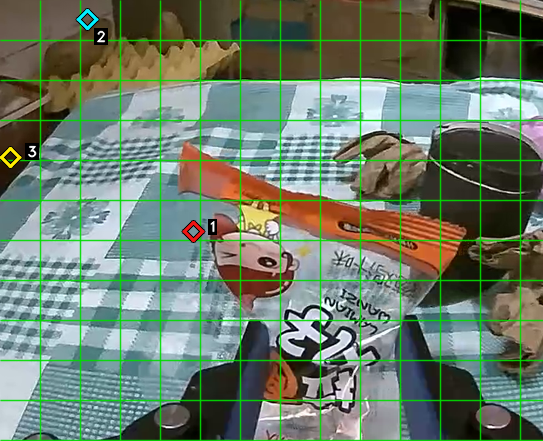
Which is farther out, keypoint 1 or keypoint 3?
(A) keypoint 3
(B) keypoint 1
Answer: A
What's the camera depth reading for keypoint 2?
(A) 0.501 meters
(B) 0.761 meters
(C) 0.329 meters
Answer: B
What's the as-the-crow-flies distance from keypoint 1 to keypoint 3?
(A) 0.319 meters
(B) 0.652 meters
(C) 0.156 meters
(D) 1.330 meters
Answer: A
